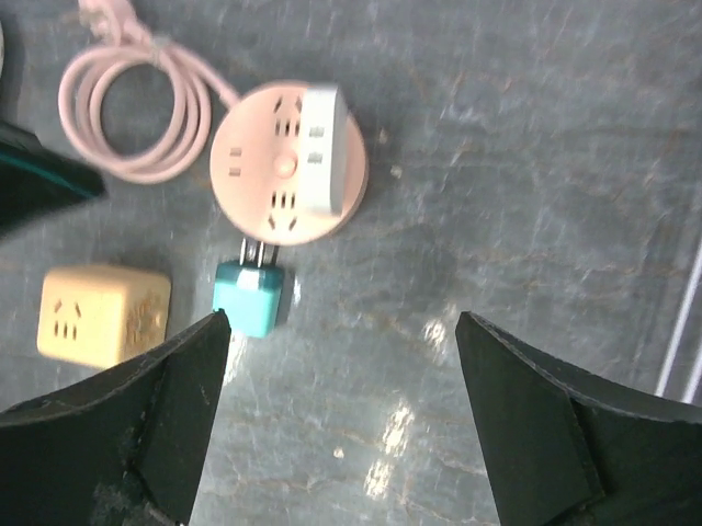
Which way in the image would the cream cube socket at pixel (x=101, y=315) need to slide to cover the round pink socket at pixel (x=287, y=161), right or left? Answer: right
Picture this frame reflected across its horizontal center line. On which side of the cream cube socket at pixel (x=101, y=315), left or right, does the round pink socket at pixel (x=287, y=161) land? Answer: right
